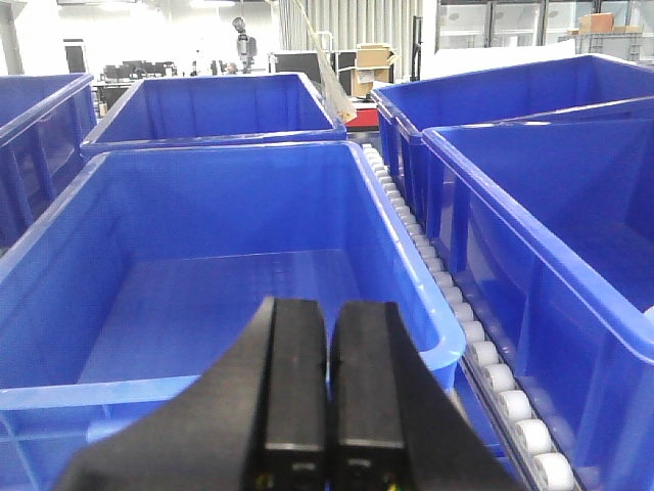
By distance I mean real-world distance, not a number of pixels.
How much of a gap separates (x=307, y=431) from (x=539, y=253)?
1.202ft

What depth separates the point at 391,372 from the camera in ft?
0.298

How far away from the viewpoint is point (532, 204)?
744 mm

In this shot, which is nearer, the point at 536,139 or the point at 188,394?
the point at 188,394

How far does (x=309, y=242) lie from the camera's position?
27.18 inches

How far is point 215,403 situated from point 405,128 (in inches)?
28.33

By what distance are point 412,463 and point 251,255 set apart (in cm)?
62.8

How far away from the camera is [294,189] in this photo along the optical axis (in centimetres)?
65.8

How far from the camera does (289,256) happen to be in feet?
2.248

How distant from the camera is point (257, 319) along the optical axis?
4.20 inches

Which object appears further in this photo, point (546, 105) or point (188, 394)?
point (546, 105)

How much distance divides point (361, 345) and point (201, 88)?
1.004 metres

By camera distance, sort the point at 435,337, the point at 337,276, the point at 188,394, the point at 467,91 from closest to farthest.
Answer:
1. the point at 188,394
2. the point at 435,337
3. the point at 337,276
4. the point at 467,91

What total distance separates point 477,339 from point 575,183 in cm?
32.4

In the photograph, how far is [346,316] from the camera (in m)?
0.109

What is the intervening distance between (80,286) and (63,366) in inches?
3.18

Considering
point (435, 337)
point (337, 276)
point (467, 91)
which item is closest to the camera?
point (435, 337)

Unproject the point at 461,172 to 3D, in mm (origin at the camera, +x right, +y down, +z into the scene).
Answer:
(162, -56, 556)

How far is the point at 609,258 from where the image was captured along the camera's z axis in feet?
2.239

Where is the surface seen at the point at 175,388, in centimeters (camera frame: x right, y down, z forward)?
(-7.3, 8.7, 26.6)

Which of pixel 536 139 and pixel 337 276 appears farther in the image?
pixel 536 139

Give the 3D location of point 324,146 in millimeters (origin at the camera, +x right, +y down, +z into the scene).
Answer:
(13, -97, 638)

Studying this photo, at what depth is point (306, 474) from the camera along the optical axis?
0.255 feet
